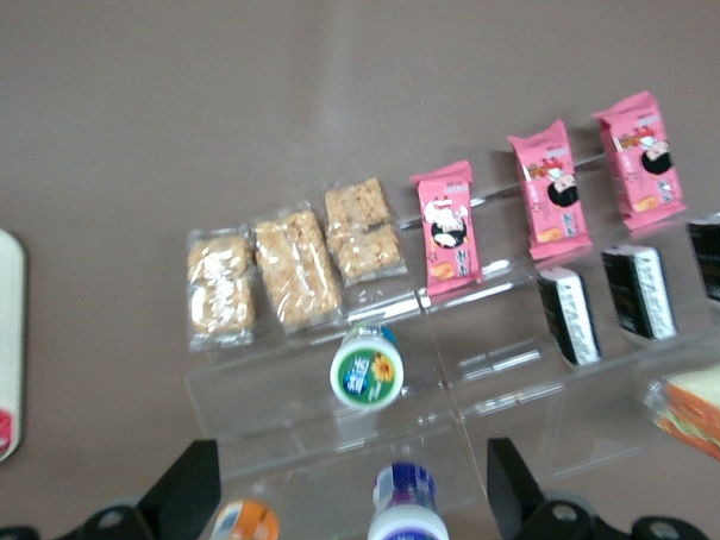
Question: Compute the lateral displacement of the blue-capped bottle at <408, 538> from the center of the fingertips. Roughly is fine.
Answer: Right 0.02 m.

Question: How far does the hand need to go straight ahead to be even with the blue-capped bottle at <408, 538>? Roughly is fine.
Answer: Approximately 0.12 m.

